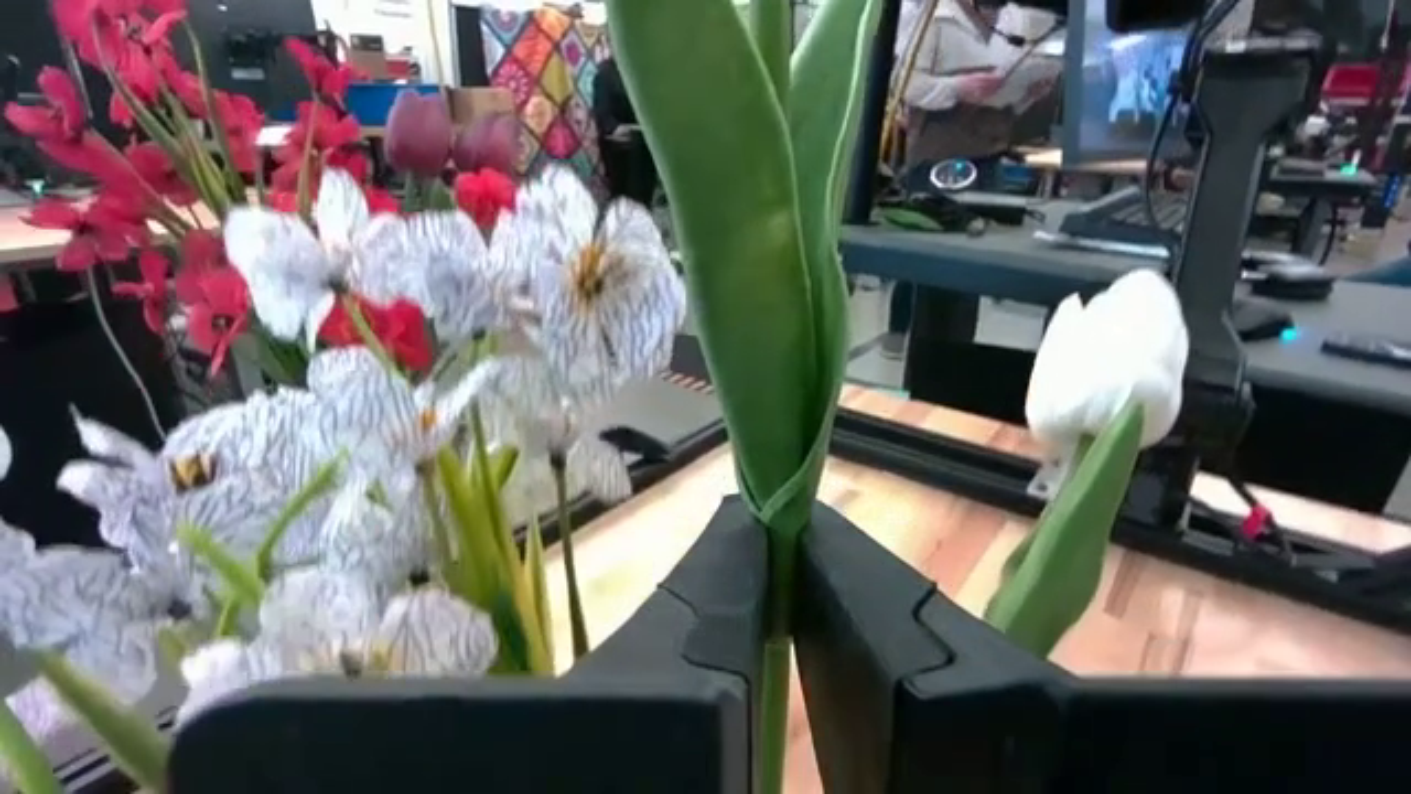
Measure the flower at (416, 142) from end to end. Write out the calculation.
Physical size ≈ 4.1 cm
Edges: (413, 174), (422, 95)
Apparent size = √((422 - 413)² + (174 - 95)²) = 80 px
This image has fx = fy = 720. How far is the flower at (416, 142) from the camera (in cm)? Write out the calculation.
Depth = focal length · physical size / apparent size = 720 · 4.1 / 80 = 36.9 cm
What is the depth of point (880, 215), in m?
1.073
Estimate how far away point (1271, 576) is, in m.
0.515
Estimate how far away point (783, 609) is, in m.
0.093
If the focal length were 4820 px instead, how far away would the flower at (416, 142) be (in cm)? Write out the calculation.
Depth = focal length · physical size / apparent size = 4820 · 4.1 / 80 = 247.0 cm
